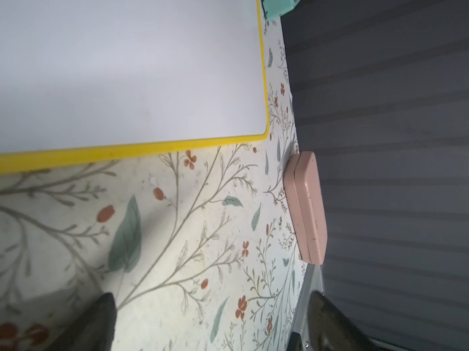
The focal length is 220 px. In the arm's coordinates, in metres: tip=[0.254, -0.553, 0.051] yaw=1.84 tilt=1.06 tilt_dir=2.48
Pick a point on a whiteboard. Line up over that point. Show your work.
Whiteboard: pixel (51, 64)
Going straight down, the gripper lands at: (151, 284)
Error right in the picture ≈ -0.050 m
Error up in the picture ≈ 0.089 m
Picture right, in the arm's axes = (cos(yaw), sin(yaw)) = (cos(1.84), sin(1.84)) = (-0.266, 0.964)
Picture up, in the arm's axes = (-sin(yaw), cos(yaw)) = (-0.964, -0.266)
Move = error right × picture right + error up × picture up = -0.050 × (-0.266, 0.964) + 0.089 × (-0.964, -0.266) = (-0.072, -0.072) m
Goal = tip + move = (0.254, -0.553) + (-0.072, -0.072) = (0.182, -0.625) m
Length of the move = √((-0.072)² + (-0.072)²) = 0.102 m
Already lined up (within 0.02 m)? 0.102 ≥ 0.02, so no
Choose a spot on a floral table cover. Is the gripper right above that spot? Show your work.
Floral table cover: pixel (168, 230)
Going straight down, the gripper lands at: (151, 284)
Error right in the picture ≈ 0.011 m
Error up in the picture ≈ 0.025 m
Picture right, in the arm's axes = (cos(yaw), sin(yaw)) = (cos(1.84), sin(1.84)) = (-0.266, 0.964)
Picture up, in the arm's axes = (-sin(yaw), cos(yaw)) = (-0.964, -0.266)
Move = error right × picture right + error up × picture up = 0.011 × (-0.266, 0.964) + 0.025 × (-0.964, -0.266) = (-0.027, 0.004) m
Goal = tip + move = (0.254, -0.553) + (-0.027, 0.004) = (0.227, -0.549) m
Length of the move = √((-0.027)² + 0.004²) = 0.027 m
Lined up (within 0.02 m)? 0.027 ≥ 0.02, so no
